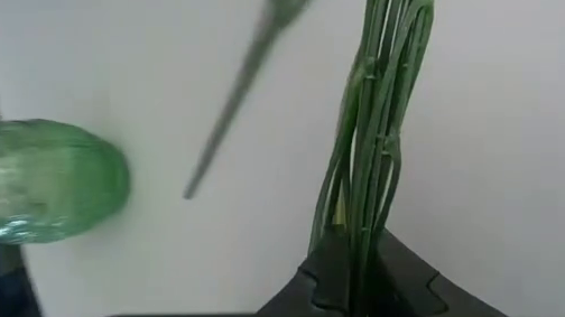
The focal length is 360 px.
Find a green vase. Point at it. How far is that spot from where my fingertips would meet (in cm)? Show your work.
Where the fingertips would meet: at (362, 238), depth ≈ 10.9 cm
Green vase: at (47, 174), depth ≈ 19.5 cm
Ahead = object depth - fingertip depth = 19.5 - 10.9 = 8.6 cm
Right of the fingertips ≈ -16.3 cm
Down from the fingertips ≈ -2.0 cm
Total distance = sqrt(ahead^2 + right^2 + down^2) = sqrt(8.6^2 + (-16.3)^2 + (-2.0)^2) = 18.5 cm
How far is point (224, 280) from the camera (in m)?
0.23
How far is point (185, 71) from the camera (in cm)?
23.7
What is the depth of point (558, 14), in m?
0.17
